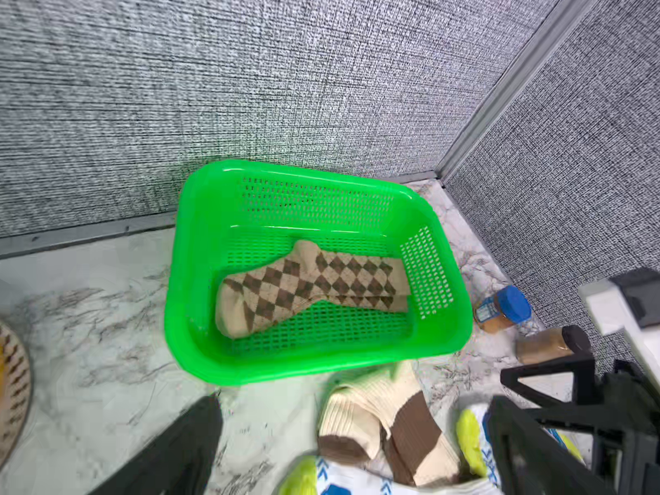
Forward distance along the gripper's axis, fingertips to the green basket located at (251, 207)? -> 0.332 metres
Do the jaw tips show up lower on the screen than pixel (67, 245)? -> yes
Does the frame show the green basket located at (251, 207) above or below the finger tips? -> above
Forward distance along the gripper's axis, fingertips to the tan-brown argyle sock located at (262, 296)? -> 0.240 metres
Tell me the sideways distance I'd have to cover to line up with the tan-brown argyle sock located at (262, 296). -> 0.115 metres left
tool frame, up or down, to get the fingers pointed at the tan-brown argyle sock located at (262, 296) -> down
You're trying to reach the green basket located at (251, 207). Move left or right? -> left
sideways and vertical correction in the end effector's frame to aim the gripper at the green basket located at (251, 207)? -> 0.145 metres left / 0.041 metres down
